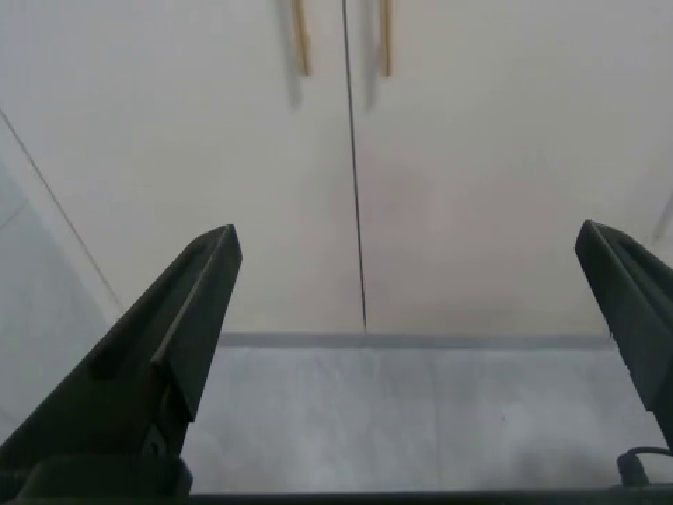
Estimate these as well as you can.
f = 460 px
Prompt: i need the depth for the surface at (278, 32)
(a) 12in (b) 18in (c) 8in
Response: b

Prompt: i need the depth for the surface at (554, 341)
(a) 55in (b) 34in
Response: b

Prompt: i need the depth for the surface at (398, 275)
(a) 14in (b) 28in (c) 7in (d) 54in
Response: b

